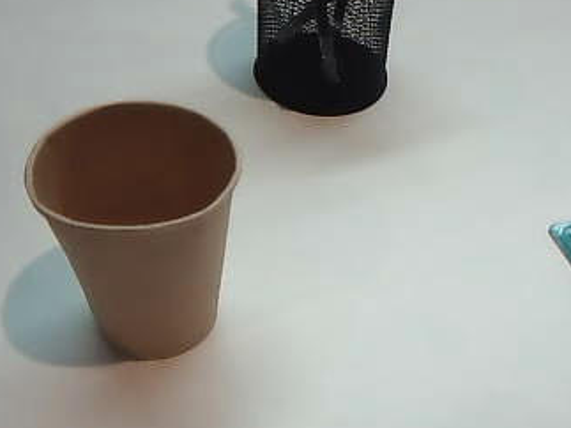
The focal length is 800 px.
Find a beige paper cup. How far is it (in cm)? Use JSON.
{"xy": [131, 181], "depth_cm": 34.6}
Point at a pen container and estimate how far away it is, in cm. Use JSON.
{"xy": [347, 11], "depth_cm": 43.3}
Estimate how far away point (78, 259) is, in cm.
30.0
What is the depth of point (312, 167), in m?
0.448
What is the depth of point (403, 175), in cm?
45.2
